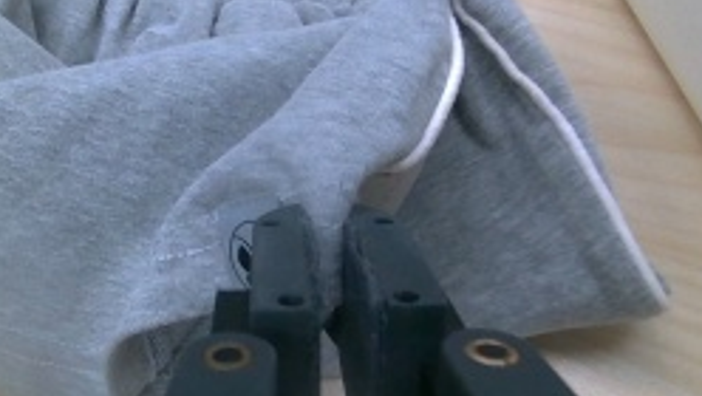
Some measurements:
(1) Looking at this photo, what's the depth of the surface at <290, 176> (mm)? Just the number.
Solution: 122
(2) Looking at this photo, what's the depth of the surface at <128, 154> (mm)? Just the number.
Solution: 156
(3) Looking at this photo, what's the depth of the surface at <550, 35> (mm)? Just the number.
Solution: 221
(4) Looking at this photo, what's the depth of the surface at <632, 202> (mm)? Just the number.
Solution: 187
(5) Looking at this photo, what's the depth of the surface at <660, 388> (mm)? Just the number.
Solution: 159
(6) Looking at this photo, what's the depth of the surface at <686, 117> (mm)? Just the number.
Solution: 200
